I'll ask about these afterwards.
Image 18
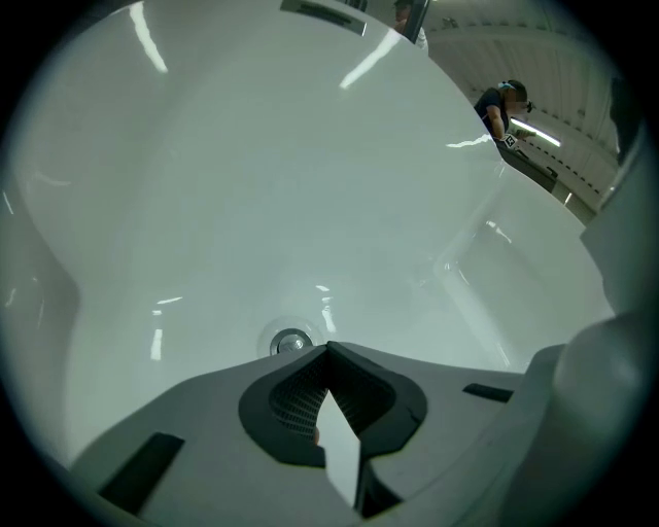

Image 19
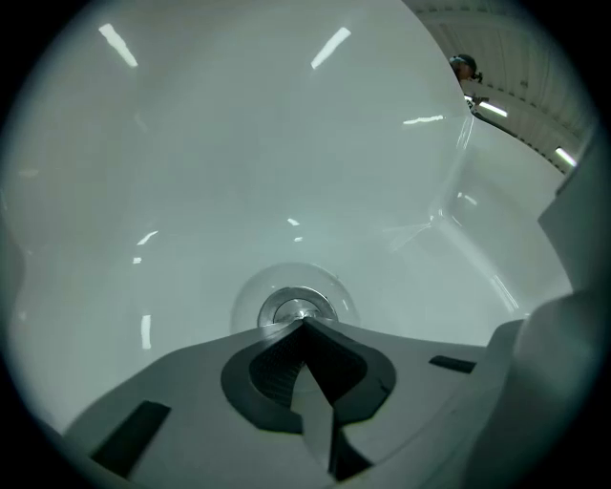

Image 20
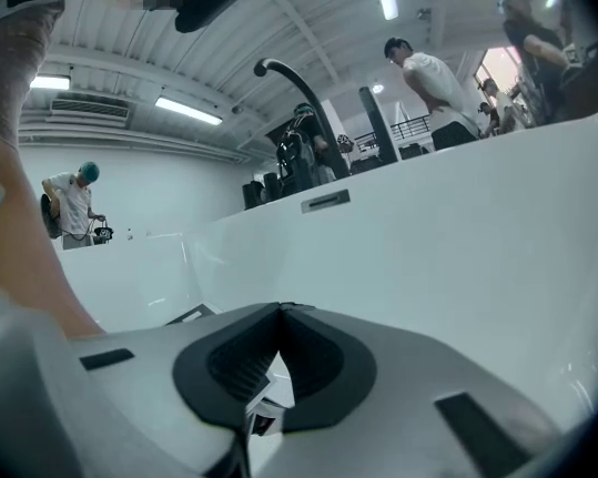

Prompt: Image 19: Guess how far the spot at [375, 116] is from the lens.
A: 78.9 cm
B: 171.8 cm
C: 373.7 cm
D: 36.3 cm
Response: D

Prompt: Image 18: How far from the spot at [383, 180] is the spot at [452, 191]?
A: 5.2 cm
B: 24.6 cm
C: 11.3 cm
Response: B

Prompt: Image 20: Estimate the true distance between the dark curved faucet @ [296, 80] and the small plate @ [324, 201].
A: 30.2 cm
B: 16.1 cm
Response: A

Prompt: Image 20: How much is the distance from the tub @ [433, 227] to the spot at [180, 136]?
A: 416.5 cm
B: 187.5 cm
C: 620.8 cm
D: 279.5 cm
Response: A

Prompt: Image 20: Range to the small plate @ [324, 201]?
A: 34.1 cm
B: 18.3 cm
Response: A

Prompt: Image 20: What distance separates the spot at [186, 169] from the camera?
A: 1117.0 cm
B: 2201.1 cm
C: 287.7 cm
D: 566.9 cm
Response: C

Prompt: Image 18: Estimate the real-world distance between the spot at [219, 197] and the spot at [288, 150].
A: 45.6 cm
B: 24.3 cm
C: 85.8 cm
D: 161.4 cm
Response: B

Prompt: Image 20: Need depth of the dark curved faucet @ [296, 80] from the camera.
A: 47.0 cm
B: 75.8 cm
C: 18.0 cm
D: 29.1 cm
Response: D

